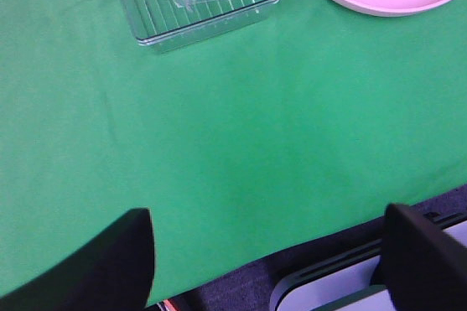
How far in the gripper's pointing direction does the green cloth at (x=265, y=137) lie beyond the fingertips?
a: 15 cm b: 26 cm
b: 26 cm
